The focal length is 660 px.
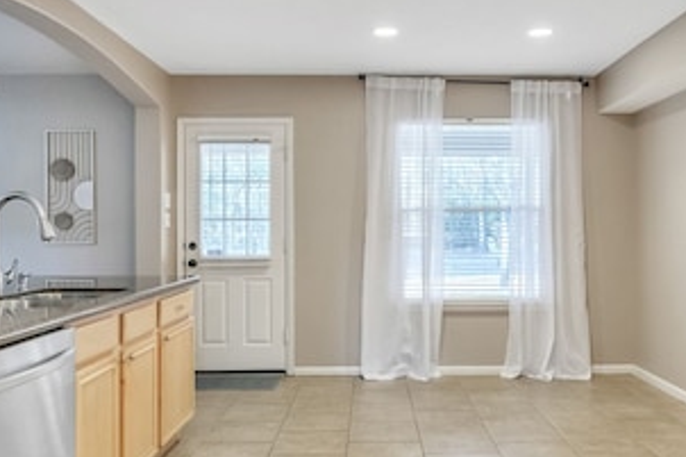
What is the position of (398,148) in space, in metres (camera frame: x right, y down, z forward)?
(0.46, -0.65, 5.28)

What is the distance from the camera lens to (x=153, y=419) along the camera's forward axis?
10.9 feet

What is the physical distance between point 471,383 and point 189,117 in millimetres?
3132

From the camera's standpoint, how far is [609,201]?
535 cm

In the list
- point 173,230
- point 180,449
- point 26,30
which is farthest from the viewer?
point 173,230

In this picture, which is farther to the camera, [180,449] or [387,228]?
[387,228]

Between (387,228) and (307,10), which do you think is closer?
(307,10)

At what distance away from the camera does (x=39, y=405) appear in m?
2.21

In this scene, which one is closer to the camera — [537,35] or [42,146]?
[537,35]

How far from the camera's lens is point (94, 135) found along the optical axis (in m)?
5.74

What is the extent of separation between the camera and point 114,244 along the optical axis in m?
5.70

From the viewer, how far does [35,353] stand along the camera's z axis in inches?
85.7

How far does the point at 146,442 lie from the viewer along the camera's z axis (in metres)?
3.23

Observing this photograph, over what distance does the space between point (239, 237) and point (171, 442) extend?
216cm

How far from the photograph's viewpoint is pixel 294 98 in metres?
5.47

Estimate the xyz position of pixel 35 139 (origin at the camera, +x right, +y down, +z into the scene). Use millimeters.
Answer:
(-2586, -758, 5768)

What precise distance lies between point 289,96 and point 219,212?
3.69 feet

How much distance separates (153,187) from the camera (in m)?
5.17

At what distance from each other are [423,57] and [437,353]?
234 centimetres

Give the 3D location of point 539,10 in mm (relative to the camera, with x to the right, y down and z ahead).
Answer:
(1132, -1251, 3676)

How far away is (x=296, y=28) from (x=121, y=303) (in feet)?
6.88

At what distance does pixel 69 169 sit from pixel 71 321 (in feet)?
12.0

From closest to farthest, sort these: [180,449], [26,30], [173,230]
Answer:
[180,449], [26,30], [173,230]
